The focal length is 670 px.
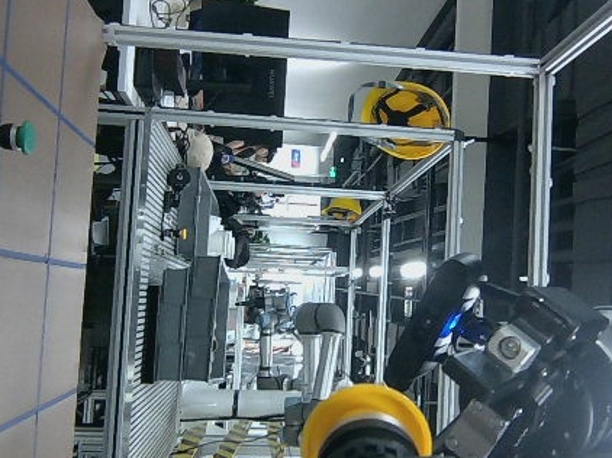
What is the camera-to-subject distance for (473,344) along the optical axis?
403 millimetres

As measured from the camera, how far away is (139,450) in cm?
200.3

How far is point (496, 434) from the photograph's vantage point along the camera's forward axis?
0.276 metres

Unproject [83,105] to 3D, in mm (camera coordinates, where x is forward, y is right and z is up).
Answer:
(1270, -411, 228)

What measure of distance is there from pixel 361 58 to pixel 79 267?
687 millimetres

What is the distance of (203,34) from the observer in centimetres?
132.8

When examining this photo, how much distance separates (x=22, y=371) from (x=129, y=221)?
0.850 metres

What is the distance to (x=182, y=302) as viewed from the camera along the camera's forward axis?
2.148m

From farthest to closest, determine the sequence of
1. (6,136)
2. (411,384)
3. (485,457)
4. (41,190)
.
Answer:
(41,190) > (6,136) > (411,384) > (485,457)

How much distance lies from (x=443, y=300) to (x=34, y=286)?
0.823 meters

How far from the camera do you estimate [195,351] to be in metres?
2.127

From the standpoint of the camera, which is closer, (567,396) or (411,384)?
(567,396)

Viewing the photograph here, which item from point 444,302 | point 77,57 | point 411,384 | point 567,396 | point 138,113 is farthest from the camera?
point 138,113

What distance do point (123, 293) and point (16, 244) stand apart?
86.0 cm

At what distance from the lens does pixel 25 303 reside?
1.001 metres

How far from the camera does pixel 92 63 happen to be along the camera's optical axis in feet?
4.303

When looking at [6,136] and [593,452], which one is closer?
[593,452]

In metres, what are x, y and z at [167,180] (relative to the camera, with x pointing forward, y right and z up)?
(2.218, -0.451, 0.157)

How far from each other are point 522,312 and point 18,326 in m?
0.855

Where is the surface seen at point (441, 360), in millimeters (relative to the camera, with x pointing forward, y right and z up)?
(390, 80, -77)

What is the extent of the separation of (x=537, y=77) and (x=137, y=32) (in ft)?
2.647

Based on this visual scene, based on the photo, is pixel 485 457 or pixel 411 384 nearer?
pixel 485 457

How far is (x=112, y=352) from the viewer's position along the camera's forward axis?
1.811 m
